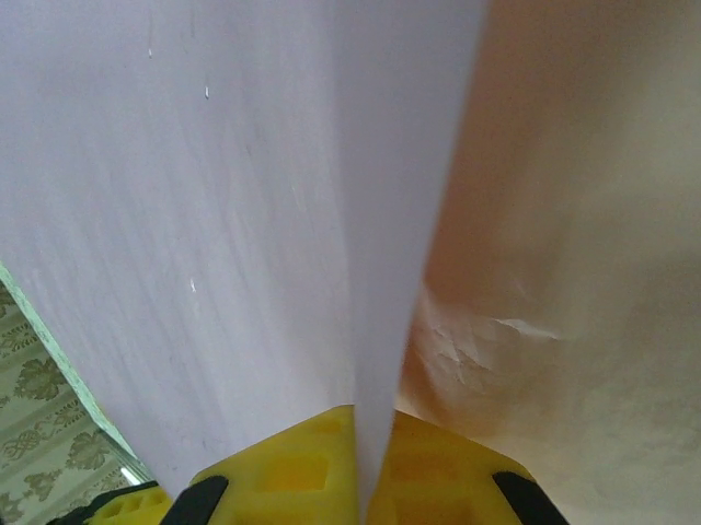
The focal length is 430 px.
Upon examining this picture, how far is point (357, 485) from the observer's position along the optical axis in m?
0.06

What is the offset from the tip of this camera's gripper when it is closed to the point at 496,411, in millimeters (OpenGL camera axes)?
(28, 5, 7)

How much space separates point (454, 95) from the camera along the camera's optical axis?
2.46 inches

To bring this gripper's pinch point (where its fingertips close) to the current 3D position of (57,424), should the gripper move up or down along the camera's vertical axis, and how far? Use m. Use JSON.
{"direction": "down", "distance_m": 0.213}

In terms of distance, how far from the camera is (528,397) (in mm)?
80

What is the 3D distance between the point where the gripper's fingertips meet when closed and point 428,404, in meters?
0.02

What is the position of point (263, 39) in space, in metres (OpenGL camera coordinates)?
(-0.017, 0.043, -0.081)

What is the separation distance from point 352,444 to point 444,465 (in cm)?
1.5

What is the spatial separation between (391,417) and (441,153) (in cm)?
4.9

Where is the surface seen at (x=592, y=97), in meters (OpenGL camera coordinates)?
(0.029, 0.020, -0.052)

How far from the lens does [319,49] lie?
0.07 meters

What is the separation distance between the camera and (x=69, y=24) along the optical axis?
122 mm

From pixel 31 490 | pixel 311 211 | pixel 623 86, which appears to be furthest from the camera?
pixel 31 490

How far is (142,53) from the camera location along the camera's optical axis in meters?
0.11

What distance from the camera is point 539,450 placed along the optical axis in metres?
0.09

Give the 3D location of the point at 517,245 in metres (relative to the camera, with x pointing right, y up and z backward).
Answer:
(0.026, 0.003, -0.067)

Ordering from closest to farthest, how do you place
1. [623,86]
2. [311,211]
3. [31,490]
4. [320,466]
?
1. [623,86]
2. [320,466]
3. [311,211]
4. [31,490]

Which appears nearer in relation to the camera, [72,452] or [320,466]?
[320,466]

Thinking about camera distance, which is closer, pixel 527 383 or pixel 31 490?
pixel 527 383

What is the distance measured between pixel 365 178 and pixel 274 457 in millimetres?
51

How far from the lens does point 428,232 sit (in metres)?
0.08

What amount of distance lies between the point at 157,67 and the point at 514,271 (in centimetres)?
9.8

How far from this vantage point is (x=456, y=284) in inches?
3.07

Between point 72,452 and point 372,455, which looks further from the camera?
point 72,452

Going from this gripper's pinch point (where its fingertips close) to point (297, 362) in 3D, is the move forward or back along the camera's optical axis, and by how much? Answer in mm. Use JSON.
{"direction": "forward", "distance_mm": 36}

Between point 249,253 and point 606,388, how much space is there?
0.09 metres

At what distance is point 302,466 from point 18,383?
73.2cm
